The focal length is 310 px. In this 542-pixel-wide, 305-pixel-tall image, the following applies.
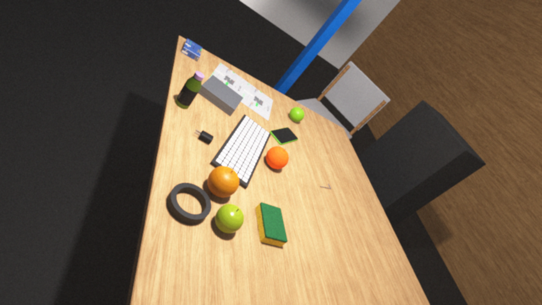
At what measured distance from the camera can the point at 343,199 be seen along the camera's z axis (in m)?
1.25

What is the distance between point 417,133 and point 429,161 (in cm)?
20.9

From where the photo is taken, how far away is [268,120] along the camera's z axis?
1311 millimetres

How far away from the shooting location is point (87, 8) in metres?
2.23

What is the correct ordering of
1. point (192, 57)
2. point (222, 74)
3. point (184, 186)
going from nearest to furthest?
point (184, 186), point (192, 57), point (222, 74)

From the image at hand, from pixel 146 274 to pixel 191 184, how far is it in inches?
9.50

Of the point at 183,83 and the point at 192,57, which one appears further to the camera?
the point at 192,57

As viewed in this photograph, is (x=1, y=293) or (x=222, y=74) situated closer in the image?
(x=1, y=293)

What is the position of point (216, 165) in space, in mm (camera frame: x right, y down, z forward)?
(-158, 38, 895)

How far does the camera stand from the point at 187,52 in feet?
4.09

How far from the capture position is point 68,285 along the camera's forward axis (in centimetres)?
105.5

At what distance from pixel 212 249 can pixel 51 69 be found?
5.075 ft

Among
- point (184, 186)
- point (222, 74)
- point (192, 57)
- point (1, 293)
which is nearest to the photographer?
point (184, 186)

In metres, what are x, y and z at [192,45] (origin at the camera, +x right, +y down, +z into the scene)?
(-0.326, -0.444, 1.289)

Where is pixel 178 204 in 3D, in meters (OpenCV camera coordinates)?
(-0.210, 0.118, 0.704)

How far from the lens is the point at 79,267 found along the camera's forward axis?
1.11m

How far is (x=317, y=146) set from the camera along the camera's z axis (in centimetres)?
143.7

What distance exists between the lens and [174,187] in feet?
2.40

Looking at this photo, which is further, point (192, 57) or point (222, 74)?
point (222, 74)

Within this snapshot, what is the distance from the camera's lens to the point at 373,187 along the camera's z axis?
198.9 centimetres

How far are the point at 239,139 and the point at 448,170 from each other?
1.26m

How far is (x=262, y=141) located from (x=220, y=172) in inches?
14.38

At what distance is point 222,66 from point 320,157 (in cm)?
60.0
